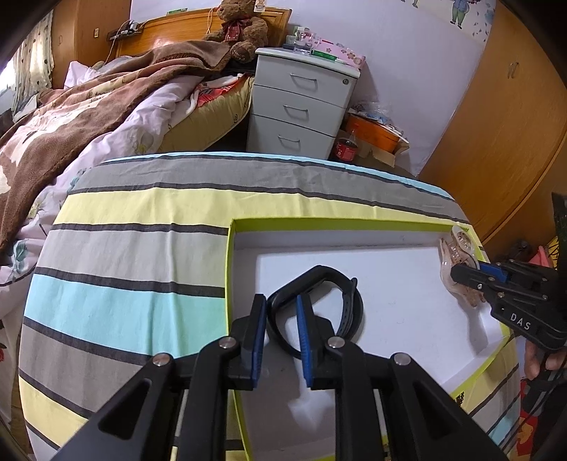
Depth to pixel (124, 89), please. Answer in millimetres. 466
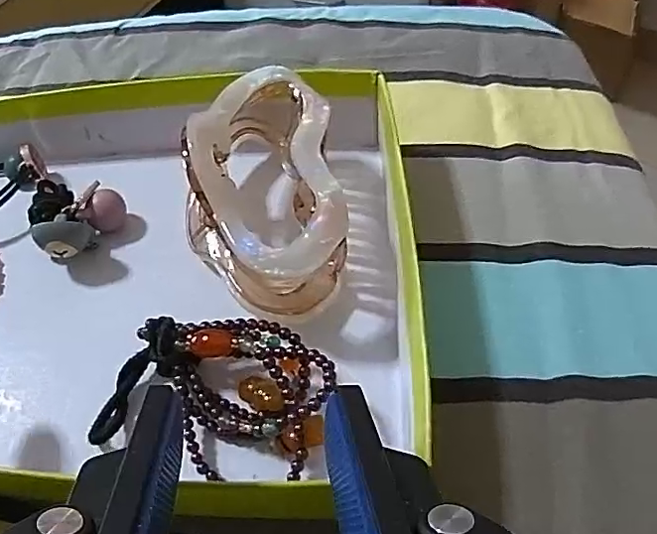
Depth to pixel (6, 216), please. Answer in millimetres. 217
